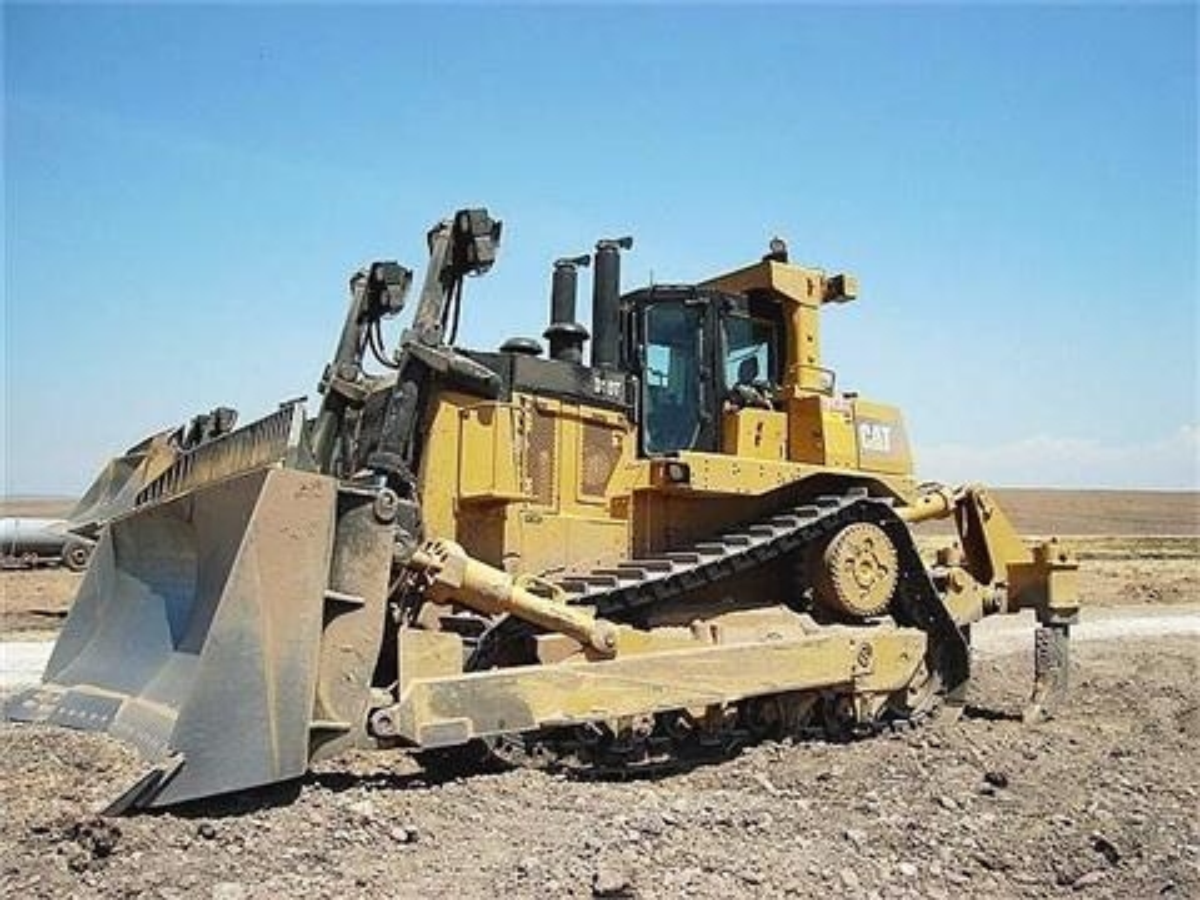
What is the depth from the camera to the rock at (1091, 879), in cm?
546.1
